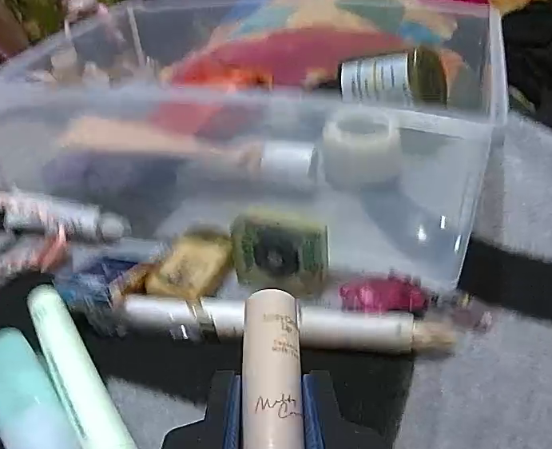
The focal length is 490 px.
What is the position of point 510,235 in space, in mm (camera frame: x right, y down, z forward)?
(105, 3, 204)

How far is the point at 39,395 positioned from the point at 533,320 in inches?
7.01

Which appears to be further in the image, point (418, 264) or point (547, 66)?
point (547, 66)

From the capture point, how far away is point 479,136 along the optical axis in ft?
0.45

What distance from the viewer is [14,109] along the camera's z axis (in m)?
0.21

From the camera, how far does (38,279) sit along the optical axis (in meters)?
0.21

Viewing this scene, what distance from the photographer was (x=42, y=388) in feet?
0.48

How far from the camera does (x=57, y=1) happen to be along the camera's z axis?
1.62m

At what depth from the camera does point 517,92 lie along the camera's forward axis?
0.52 meters

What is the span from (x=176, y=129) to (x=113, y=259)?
5.8 centimetres

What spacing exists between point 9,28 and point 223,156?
197.5cm

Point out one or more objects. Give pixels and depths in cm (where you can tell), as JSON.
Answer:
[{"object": "mint bottle", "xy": [31, 416], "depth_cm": 13.4}, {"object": "white pen-like stick", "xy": [299, 324]}, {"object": "pale green tube", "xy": [83, 384], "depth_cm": 14.3}, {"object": "small green box", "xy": [279, 252], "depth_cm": 18.5}, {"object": "bin", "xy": [431, 196], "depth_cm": 16.0}]

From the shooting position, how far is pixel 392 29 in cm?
27.4

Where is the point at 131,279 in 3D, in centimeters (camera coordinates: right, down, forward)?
(-5.4, 2.0, 17.9)

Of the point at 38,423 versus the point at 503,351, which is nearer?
the point at 38,423

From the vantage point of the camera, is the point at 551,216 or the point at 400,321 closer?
the point at 400,321

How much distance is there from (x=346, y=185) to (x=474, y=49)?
0.16 metres

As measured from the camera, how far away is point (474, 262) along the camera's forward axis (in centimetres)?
19.4
